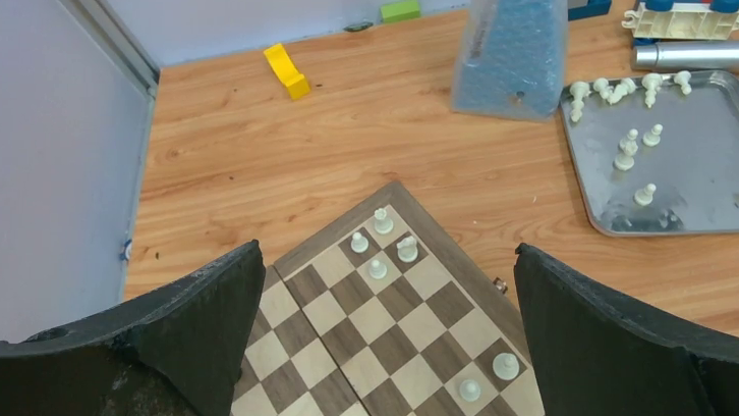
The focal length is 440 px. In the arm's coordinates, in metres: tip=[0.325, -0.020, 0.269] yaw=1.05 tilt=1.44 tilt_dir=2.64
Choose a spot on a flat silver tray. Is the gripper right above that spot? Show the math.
Flat silver tray: at (712, 163)
Spot straight below the gripper: (432, 376)
Gap right in the picture ≈ 0.281 m
Gap up in the picture ≈ 0.196 m
Picture right, in the arm's axes = (cos(yaw), sin(yaw)) = (cos(1.05), sin(1.05)) = (0.498, 0.867)
Picture up, in the arm's axes = (-sin(yaw), cos(yaw)) = (-0.867, 0.498)
Move = gap right × picture right + gap up × picture up = 0.281 × (0.498, 0.867) + 0.196 × (-0.867, 0.498) = (-0.030, 0.341) m
New position = tip + move = (0.325, -0.020) + (-0.030, 0.341) = (0.295, 0.321) m
Length of the move = √((-0.030)² + 0.341²) = 0.342 m
Lined up (within 0.02 m)? 0.342 ≥ 0.02, so no
